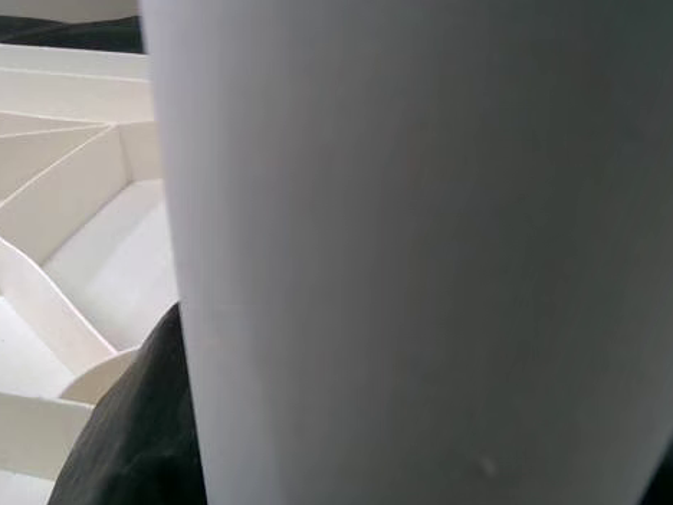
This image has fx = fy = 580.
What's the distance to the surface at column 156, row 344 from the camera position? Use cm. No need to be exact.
7 centimeters.
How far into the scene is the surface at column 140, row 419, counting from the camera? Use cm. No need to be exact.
6 centimeters.
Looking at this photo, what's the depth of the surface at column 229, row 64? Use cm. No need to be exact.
5 centimeters.
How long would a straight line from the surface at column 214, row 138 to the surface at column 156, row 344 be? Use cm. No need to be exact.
3 centimeters.
